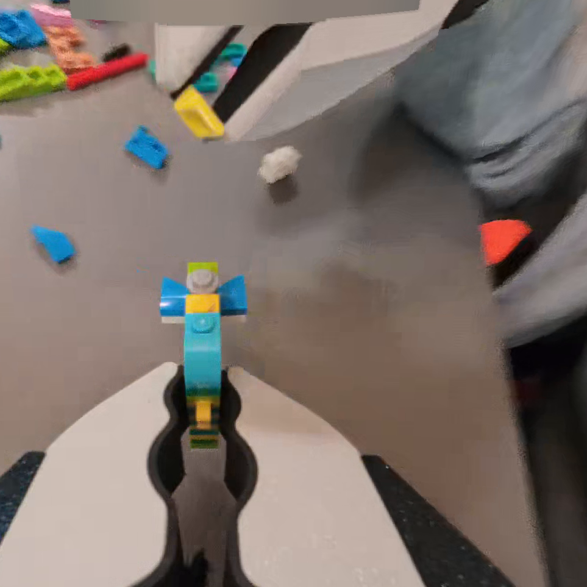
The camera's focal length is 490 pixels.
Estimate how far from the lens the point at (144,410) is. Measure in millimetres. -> The camera is 100 millimetres from the point at (144,410).
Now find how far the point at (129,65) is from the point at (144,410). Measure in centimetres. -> ~19.8 centimetres
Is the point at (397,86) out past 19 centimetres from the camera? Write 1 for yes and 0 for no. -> 1
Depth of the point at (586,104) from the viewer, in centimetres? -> Estimated at 31.6 centimetres.
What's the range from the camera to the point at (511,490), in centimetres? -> Around 23.1 centimetres.
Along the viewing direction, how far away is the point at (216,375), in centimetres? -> Depth: 10.4 centimetres.
